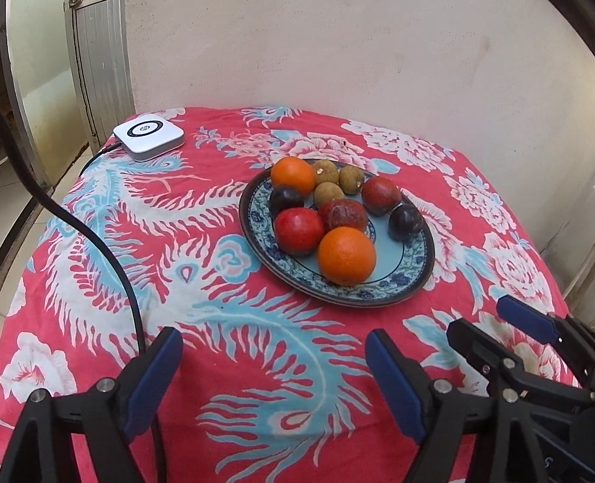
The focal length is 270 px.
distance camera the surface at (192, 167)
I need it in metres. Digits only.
0.225
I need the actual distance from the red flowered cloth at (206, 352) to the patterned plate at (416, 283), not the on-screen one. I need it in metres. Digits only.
0.135
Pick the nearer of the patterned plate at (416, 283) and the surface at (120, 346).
surface at (120, 346)
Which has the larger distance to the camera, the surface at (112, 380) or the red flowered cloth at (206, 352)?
red flowered cloth at (206, 352)
